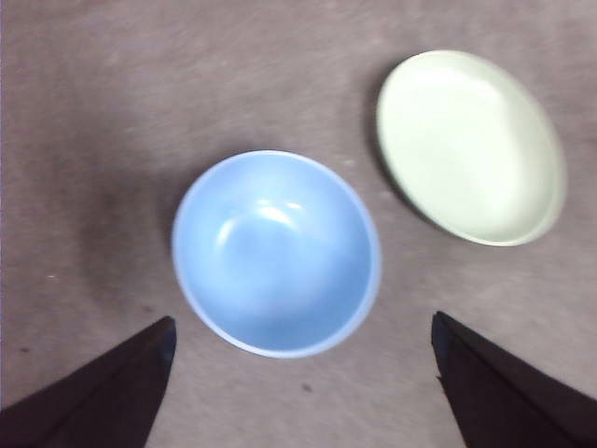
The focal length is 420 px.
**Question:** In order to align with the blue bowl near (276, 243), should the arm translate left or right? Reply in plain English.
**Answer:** The side of the gripper that the blue bowl is on is the left.

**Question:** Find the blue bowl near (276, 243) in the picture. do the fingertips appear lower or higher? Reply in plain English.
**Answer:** In the picture, the fingertips appear lower than the blue bowl near (276, 243).

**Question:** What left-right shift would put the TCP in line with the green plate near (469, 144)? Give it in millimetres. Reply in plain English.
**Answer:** The side offset from the fingertips to the green plate works out to 162 mm right.

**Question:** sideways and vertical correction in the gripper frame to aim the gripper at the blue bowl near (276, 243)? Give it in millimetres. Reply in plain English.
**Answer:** In the gripper frame, pointing the fingers straight at the blue bowl near (276, 243) calls for a shift of 23 mm left and 56 mm down.

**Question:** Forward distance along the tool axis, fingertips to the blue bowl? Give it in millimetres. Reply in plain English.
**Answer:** The approach-axis offset between the TCP and the blue bowl is 193 mm.

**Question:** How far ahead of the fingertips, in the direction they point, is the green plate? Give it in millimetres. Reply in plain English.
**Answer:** Ignoring sideways offset, the green plate is ahead of the fingertips along the approach axis by 320 mm.

